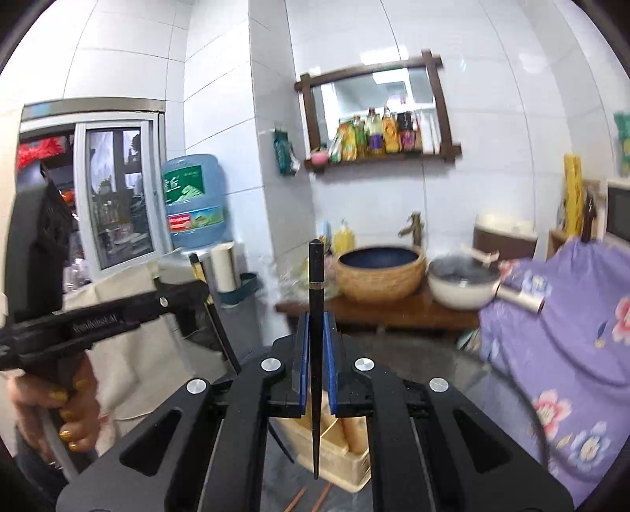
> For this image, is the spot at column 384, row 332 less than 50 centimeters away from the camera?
No
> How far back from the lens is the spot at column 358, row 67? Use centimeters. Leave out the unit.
92.5
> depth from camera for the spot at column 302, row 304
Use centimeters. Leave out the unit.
96.3
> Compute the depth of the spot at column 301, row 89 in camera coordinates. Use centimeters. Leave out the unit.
109.2
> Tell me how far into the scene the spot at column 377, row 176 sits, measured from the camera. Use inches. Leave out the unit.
43.7
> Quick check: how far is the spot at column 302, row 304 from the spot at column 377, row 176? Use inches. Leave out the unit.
27.4
